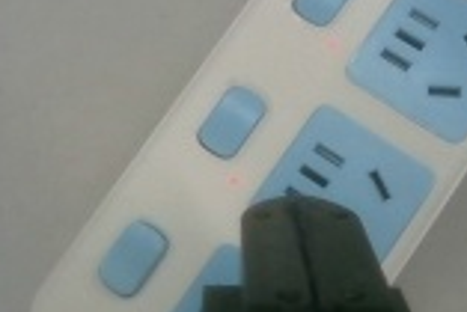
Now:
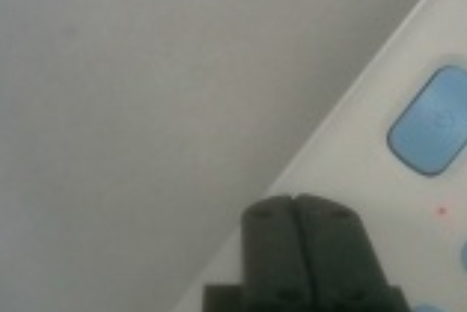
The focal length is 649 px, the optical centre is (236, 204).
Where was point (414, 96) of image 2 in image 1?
[214, 108]
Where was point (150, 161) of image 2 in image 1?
[57, 177]
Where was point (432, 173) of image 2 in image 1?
[227, 156]
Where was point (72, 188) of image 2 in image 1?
[2, 200]
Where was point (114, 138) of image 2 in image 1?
[31, 162]
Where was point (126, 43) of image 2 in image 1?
[39, 94]
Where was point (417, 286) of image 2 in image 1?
[221, 232]
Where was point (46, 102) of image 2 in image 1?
out of view
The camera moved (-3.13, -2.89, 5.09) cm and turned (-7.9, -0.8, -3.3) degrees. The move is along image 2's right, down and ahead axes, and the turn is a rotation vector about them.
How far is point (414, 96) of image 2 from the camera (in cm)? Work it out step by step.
Match in image 1: (214, 108)
Lens distortion: small
Without the rotation = (214, 108) rotated by (7.9, 0.8, 3.3) degrees = (231, 13)
Shift in x = 231 − 414 = -183 px
Pixels from centre = 231 − 236 = -5 px
Depth = (focal length × move right − pixels from centre × move ahead) ÷ shift = (649 × (-3.13) − (-5) × 5.09) ÷ (-183) = (-2031.37 − (-25.45)) ÷ (-183) = -2005.92 ÷ (-183) = 11.0 cm
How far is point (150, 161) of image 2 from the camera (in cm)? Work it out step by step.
Match in image 1: (57, 177)
Lens distortion: small
Without the rotation = (57, 177) rotated by (7.9, 0.8, 3.3) degrees = (68, 76)
Shift in y = 76 − 161 = -85 px
Pixels from centre = 76 − 204 = -128 px
Depth = (focal length × move down − pixels from centre × move ahead) ÷ shift = (649 × (-2.89) − (-128) × 5.09) ÷ (-85) = (-1875.61 − (-651.52)) ÷ (-85) = -1224.09 ÷ (-85) = 14.4 cm
